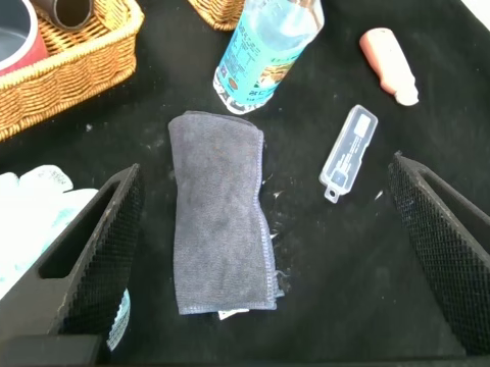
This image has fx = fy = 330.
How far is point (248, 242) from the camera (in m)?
0.291
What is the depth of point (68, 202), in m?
0.199
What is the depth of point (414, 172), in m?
0.102
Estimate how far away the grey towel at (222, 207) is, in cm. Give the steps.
Actual size ~ 17.0 cm
Endpoints: (218, 117), (228, 309)
Apparent size = sqrt((228 - 218)**2 + (309 - 117)**2) = 192 px
Distance from the camera = focal length * actual size / apparent size = 330 * 17.0 / 192 = 29.2 cm
